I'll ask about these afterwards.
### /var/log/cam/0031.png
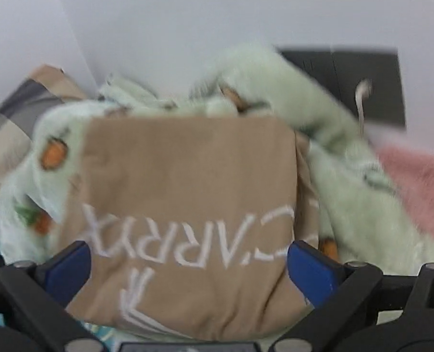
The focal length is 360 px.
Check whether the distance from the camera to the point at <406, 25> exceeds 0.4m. no
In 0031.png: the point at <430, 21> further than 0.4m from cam no
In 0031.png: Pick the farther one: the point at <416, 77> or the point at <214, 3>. The point at <214, 3> is further away.
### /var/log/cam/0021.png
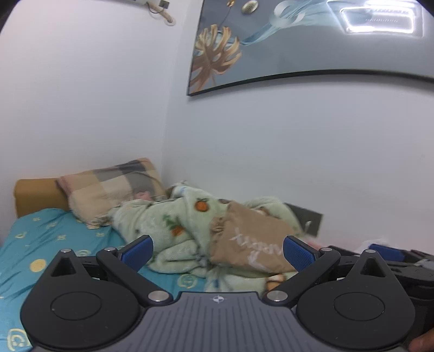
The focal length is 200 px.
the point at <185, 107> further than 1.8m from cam no
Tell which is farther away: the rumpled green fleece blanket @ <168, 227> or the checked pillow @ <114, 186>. The checked pillow is further away.
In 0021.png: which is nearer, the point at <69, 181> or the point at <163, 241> The point at <163, 241> is nearer the lens.
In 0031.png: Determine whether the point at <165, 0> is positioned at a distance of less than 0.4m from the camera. no
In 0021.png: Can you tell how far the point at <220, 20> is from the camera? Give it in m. About 0.911m.
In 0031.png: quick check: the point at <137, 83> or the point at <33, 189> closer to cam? The point at <33, 189>, it seems.
